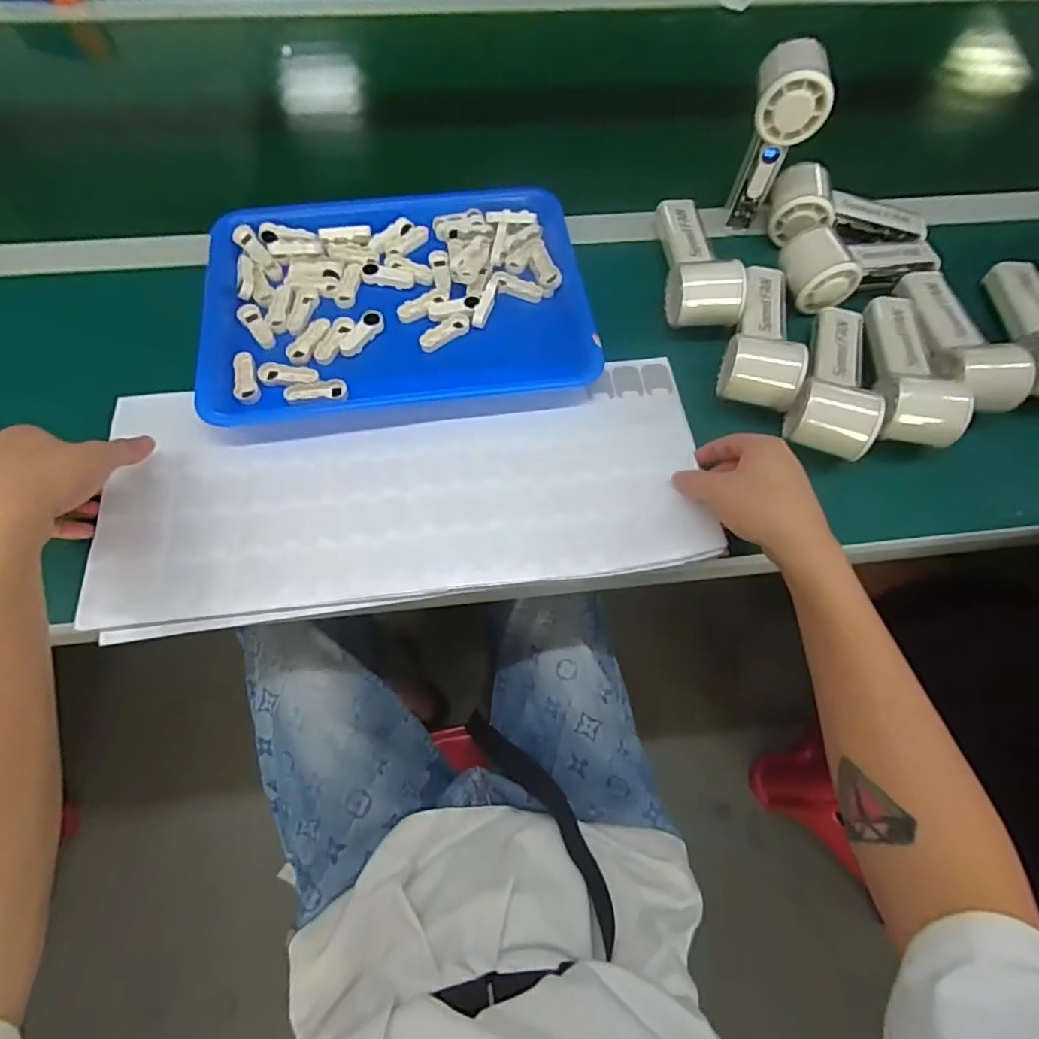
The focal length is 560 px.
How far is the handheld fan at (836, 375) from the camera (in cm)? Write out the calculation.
Edge pixels: (859, 313), (814, 450)
True span: about 12.2 cm
Apparent span = sqrt((859 - 814)^2 + (450 - 313)^2) = 144 px
Depth = focal length * true span / apparent span = 560 * 12.2 / 144 = 47.4 cm
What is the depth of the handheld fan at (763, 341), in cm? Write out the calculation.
Edge pixels: (777, 269), (740, 403)
True span: about 12.3 cm
Apparent span = sqrt((777 - 740)^2 + (403 - 269)^2) = 139 px
Depth = focal length * true span / apparent span = 560 * 12.3 / 139 = 49.6 cm
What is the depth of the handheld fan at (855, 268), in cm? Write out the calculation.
Edge pixels: (788, 292), (928, 242)
True span: about 14.1 cm
Apparent span = sqrt((928 - 788)^2 + (292 - 242)^2) = 149 px
Depth = focal length * true span / apparent span = 560 * 14.1 / 149 = 53.0 cm
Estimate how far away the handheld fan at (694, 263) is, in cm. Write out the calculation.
Edge pixels: (691, 200), (704, 327)
True span: about 12.1 cm
Apparent span = sqrt((704 - 691)^2 + (327 - 200)^2) = 128 px
Depth = focal length * true span / apparent span = 560 * 12.1 / 128 = 52.9 cm
